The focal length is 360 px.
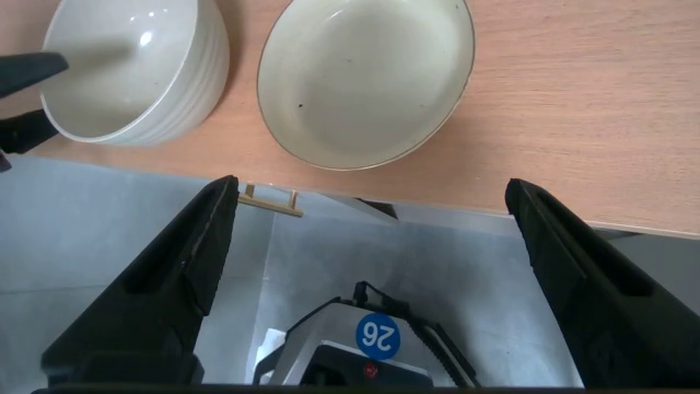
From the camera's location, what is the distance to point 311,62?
279 millimetres

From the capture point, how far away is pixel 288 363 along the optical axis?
82.1 cm

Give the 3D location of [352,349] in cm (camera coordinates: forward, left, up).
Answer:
(79.2, -0.8, -33.9)

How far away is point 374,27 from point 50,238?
0.590 m

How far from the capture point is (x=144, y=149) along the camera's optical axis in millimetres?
326

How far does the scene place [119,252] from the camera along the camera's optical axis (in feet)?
2.151

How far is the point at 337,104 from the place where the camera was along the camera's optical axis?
264mm

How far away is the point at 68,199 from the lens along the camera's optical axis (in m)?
0.560

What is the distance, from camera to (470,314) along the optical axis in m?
0.892

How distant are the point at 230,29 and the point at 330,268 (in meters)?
0.812

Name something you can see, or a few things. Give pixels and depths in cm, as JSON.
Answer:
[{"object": "dish", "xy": [366, 76], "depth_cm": 26.1}, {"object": "bowl", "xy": [138, 66], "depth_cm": 30.5}]

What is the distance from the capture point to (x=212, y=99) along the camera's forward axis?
10.72 inches

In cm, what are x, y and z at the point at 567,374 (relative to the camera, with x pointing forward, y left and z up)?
(79.5, -48.7, -39.8)

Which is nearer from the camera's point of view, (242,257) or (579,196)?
(579,196)

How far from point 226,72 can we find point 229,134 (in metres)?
0.049

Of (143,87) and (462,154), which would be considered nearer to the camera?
(462,154)

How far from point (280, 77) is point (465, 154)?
0.146 metres
